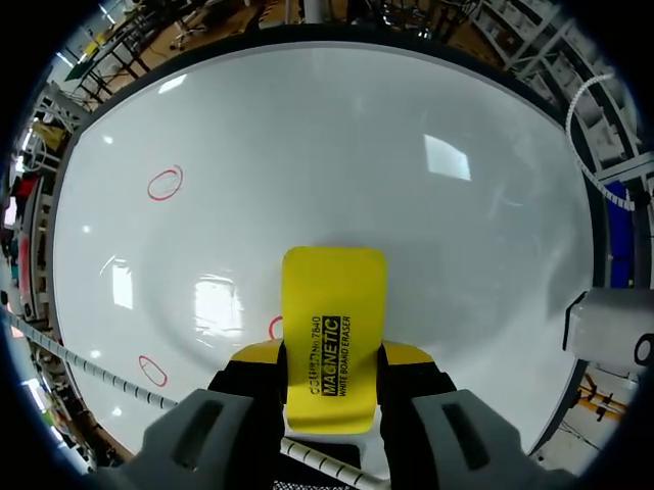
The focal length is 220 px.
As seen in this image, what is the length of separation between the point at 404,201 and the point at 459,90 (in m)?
0.14

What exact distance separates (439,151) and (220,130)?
0.537 feet

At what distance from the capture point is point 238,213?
0.13 metres

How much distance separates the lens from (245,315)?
12.2 cm

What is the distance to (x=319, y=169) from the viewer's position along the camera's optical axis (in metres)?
0.13

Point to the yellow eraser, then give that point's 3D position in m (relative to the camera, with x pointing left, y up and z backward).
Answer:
(334, 317), at (-0.001, -0.030, -0.090)

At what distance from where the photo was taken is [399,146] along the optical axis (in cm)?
12.9

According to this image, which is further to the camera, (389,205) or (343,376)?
(389,205)

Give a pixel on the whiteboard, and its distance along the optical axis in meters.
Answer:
[409, 153], 0.129 meters

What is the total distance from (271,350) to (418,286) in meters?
0.09

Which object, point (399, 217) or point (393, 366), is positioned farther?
point (399, 217)

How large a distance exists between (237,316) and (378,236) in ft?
0.33

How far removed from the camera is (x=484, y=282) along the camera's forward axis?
0.407 ft

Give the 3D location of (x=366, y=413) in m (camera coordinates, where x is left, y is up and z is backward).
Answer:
(-0.017, -0.082, -0.084)

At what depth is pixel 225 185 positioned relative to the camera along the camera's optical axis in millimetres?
127

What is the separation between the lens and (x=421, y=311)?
0.404ft

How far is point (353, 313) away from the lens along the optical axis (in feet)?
0.30

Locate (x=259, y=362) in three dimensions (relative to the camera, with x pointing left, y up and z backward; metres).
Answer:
(0.030, -0.046, -0.075)

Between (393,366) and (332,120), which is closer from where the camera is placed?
(393,366)
